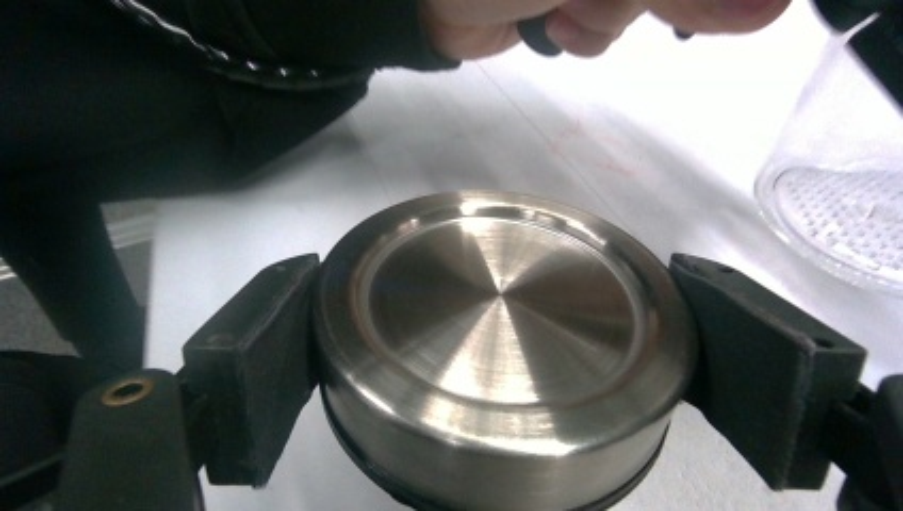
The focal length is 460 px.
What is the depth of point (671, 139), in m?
0.250
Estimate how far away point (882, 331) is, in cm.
16.8
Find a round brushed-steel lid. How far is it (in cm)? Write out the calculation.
Pixel: (505, 337)
Edges: (322, 350), (695, 350)
Apparent size = 695 - 322 = 373 px
True size: about 6.3 cm
Distance from the camera = focal length * true size / apparent size = 460 * 6.3 / 373 = 7.8 cm
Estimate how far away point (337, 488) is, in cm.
13.9
